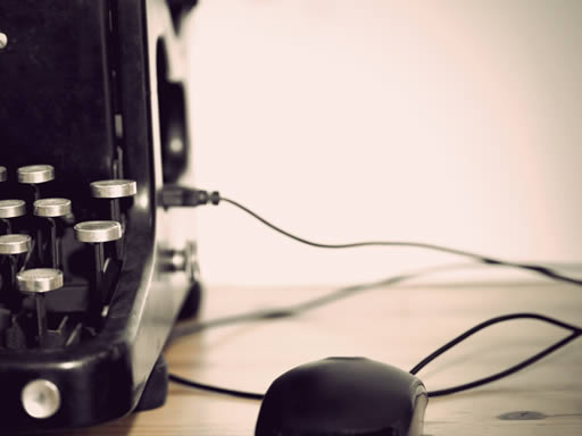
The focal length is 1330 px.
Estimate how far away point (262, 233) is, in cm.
71.4
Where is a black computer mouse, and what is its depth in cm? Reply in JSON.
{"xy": [341, 424], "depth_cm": 45.0}
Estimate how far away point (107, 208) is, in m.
0.539
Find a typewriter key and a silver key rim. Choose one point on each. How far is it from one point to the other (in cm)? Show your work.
Typewriter key: pixel (98, 240), depth ≈ 49.4 cm
Silver key rim: pixel (113, 189), depth ≈ 50.9 cm
Offset in the image plane ≈ 2.0 cm
Depth offset = 50.9 - 49.4 = 1.5 cm
Distance = √(offset in the image plane² + depth offset²) = √(2.0² + 1.5²) = 2.5 cm
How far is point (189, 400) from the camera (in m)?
0.551
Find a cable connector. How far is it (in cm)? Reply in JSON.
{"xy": [186, 196], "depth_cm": 58.4}
